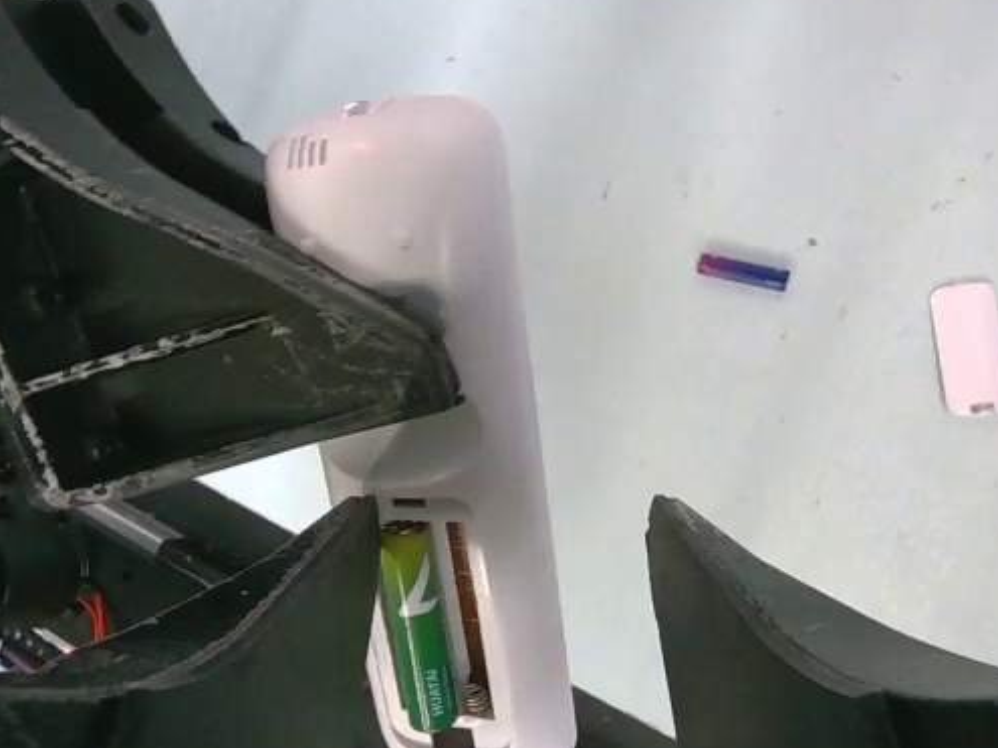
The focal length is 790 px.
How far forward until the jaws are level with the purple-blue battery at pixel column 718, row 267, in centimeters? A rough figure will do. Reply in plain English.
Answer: The purple-blue battery at pixel column 718, row 267 is 22cm ahead.
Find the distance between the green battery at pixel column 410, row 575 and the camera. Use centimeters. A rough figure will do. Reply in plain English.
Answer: 15cm.
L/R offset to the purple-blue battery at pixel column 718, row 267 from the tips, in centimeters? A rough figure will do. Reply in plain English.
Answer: Roughly 10cm right.
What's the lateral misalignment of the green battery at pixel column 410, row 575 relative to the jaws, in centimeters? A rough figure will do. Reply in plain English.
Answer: Should be 2cm left.
